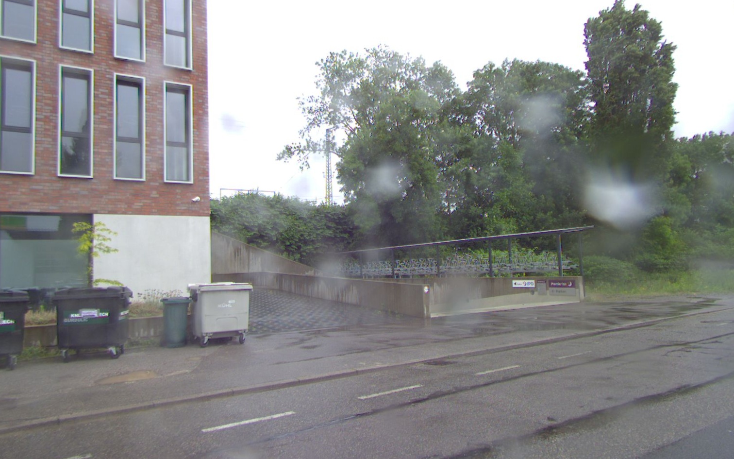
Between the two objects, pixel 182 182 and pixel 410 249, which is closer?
pixel 182 182

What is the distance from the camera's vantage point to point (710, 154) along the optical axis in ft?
269

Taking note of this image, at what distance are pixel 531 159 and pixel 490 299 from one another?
27.8 m

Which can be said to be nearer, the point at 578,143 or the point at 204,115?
the point at 204,115

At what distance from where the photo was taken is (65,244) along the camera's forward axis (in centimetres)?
1227

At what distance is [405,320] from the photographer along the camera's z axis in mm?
16034

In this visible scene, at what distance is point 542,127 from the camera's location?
47.9 meters

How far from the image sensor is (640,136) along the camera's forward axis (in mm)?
45575

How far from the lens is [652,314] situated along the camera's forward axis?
13.1m

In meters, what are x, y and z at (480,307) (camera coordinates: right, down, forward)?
(5.62, 3.73, 24.38)

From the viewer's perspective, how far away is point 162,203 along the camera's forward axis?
533 inches

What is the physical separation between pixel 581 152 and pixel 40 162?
60829 mm

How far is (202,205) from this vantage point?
1412cm

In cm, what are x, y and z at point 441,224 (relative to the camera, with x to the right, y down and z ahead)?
(679, -42, 4469)

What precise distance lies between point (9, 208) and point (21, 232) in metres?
0.66

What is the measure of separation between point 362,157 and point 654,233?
39376mm

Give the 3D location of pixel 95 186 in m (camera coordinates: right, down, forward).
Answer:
(-7.43, -1.13, 12.56)

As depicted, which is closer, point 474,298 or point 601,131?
point 474,298

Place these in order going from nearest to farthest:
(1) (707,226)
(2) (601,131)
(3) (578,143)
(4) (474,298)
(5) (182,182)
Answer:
(5) (182,182)
(4) (474,298)
(2) (601,131)
(3) (578,143)
(1) (707,226)

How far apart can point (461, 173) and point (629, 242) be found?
787 inches

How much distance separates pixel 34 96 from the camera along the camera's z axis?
1195cm

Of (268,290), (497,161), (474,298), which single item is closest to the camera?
(474,298)

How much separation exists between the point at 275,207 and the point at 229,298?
32.9 meters
